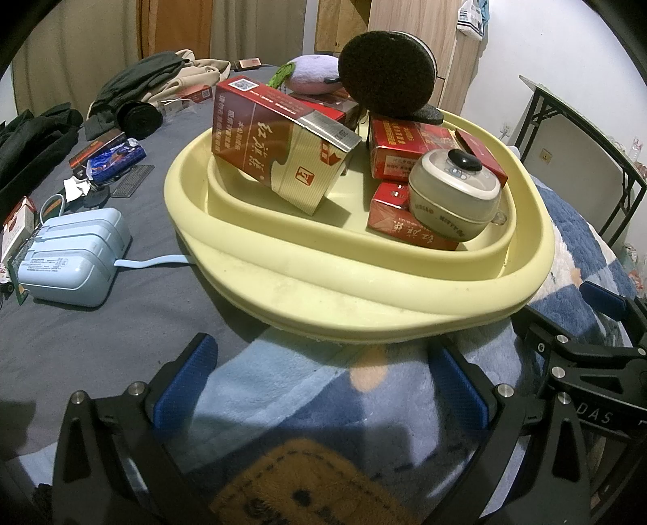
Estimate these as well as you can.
Question: Judging from the image, how far is the spot at x=278, y=85 from the spot at x=127, y=203 in cm?
Answer: 16.0

Question: Relative to the camera, is the spot at x=448, y=102 nearer than the spot at x=216, y=264?
Answer: no

Question: Which is nearer to the camera, would you say: the spot at x=155, y=445 or the spot at x=278, y=85?
Answer: spot at x=155, y=445

Question: Okay, the spot at x=166, y=340 versus the spot at x=127, y=203: which one's closer to the camera?
Answer: spot at x=166, y=340

